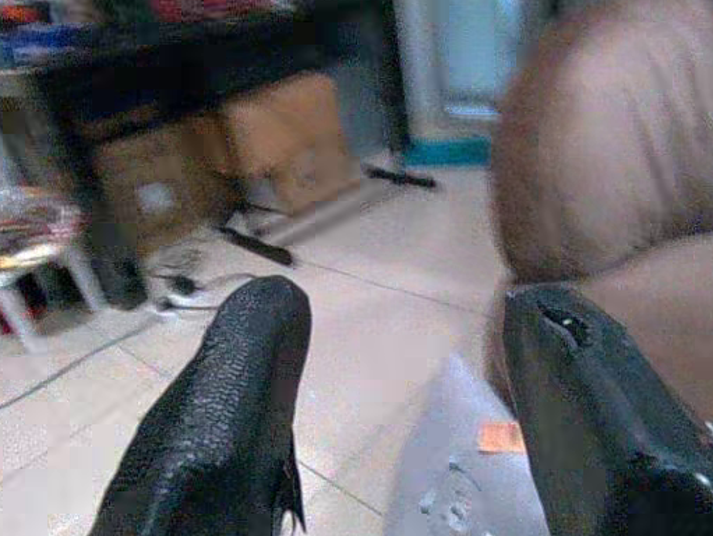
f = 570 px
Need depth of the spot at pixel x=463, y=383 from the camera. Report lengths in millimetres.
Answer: 667 millimetres from the camera.
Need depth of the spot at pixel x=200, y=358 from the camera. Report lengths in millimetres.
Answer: 72 millimetres from the camera.
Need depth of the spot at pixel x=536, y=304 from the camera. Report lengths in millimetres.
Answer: 86 millimetres from the camera.
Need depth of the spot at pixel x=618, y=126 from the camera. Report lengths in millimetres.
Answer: 725 millimetres from the camera.
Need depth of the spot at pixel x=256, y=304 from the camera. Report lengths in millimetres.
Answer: 83 millimetres from the camera.
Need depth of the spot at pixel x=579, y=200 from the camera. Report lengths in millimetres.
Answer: 705 millimetres from the camera.
